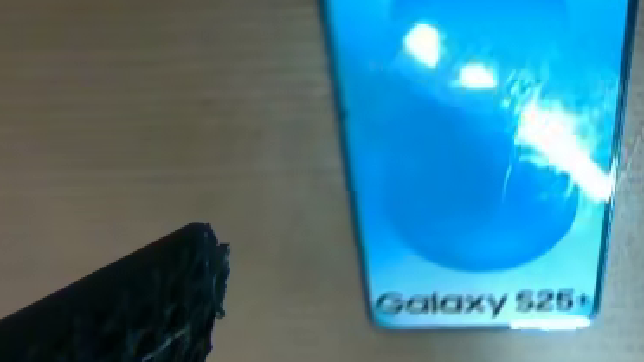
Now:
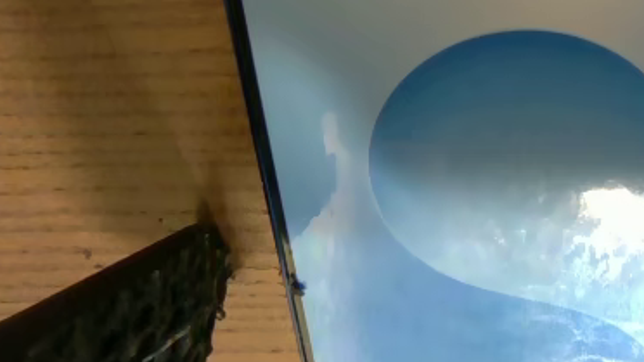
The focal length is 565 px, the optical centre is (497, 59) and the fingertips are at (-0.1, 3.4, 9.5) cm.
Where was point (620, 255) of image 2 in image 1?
[538, 83]
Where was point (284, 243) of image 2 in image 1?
[338, 84]
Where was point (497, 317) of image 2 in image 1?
[473, 127]
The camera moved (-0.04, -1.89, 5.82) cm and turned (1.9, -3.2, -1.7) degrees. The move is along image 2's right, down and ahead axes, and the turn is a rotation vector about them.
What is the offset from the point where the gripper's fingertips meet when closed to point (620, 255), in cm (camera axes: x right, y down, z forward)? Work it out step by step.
In image 1: (538, 83)
Lens distortion: small
Without the rotation = (538, 83) rotated by (-1.9, 3.2, 1.7) degrees = (569, 104)
Disparity in y = 104 - 255 = -151 px
Pixels from centre = 104 - 59 = 45 px
Depth = (focal length · move down - pixels from centre · move ahead) / disparity = (565 · (-1.89) - 45 · 5.82) / (-151) = (-1067.85 - 261.9) / (-151) = -1329.75 / (-151) = 8.8 cm
Right of the camera = (x - centre x) · depth / focal length = (620 - 497) · 8.8 / 565 = 1.9 cm
Down from the camera = (y - centre y) · depth / focal length = (255 - 59) · 8.8 / 565 = 3.1 cm
From the fingertips = (right, down, depth) - fingertips = (1.9, 3.1, 8.8) - (-0.1, 3.4, 9.5) = (2.0, -0.3, -0.7) cm
Would the fingertips close on that exact spot? maybe
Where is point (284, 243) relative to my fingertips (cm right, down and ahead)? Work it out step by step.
In image 1: (338, 84)
Lens distortion: small
Without the rotation = (338, 84) rotated by (-1.9, 3.2, 1.7) degrees = (370, 98)
Disparity in y = 98 - 243 = -145 px
Pixels from centre = 98 - 59 = 39 px
Depth = (focal length · move down - pixels from centre · move ahead) / disparity = (565 · (-1.89) - 39 · 5.82) / (-145) = (-1067.85 - 226.98) / (-145) = -1294.83 / (-145) = 8.9 cm
Right of the camera = (x - centre x) · depth / focal length = (284 - 497) · 8.9 / 565 = -3.4 cm
Down from the camera = (y - centre y) · depth / focal length = (243 - 59) · 8.9 / 565 = 2.9 cm
From the fingertips = (right, down, depth) - fingertips = (-3.4, 2.9, 8.9) - (-0.1, 3.4, 9.5) = (-3.3, -0.5, -0.6) cm
Would the fingertips close on that exact spot? maybe
